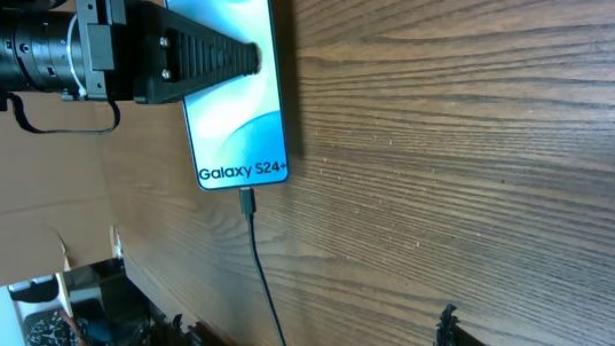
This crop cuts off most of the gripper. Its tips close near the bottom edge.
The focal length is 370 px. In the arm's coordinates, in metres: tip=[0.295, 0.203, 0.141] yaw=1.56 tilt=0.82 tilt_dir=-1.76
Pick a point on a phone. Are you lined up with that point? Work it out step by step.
Phone: pixel (234, 116)
Going straight down, the gripper lands at: (522, 213)
Error right in the picture ≈ -0.193 m
Error up in the picture ≈ 0.042 m
Picture right, in the arm's axes = (cos(yaw), sin(yaw)) = (cos(1.56), sin(1.56)) = (0.011, 1.000)
Picture up, in the arm's axes = (-sin(yaw), cos(yaw)) = (-1.000, 0.011)
Move = error right · picture right + error up · picture up = -0.193 · (0.011, 1.000) + 0.042 · (-1.000, 0.011) = (-0.044, -0.193) m
Goal = tip + move = (0.295, 0.203) + (-0.044, -0.193) = (0.251, 0.010) m
Length of the move = √((-0.044)² + (-0.193)²) = 0.198 m
Lined up (within 0.02 m)? 0.198 ≥ 0.02, so no
